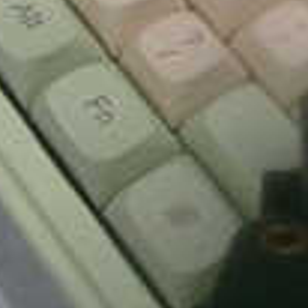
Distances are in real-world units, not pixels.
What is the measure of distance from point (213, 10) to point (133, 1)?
15 mm

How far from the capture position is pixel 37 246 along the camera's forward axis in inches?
4.58

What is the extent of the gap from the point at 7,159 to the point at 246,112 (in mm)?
42

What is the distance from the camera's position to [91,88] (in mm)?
117

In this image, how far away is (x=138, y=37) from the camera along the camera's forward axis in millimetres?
120

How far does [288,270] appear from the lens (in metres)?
0.067

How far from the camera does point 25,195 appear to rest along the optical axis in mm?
119

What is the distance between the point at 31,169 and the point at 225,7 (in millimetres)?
46

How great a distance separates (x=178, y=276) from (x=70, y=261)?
0.064 ft

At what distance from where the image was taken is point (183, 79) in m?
0.116

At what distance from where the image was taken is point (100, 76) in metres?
0.118

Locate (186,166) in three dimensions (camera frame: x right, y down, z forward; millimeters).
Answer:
(6, 2, 112)

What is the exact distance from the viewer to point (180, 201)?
4.24 inches

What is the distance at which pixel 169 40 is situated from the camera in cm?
11.9

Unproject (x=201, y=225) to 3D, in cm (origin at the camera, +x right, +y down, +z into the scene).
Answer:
(0.8, 1.1, 10.6)

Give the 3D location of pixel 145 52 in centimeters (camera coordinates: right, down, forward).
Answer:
(-0.1, -1.8, 11.8)

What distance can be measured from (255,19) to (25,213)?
0.053 metres
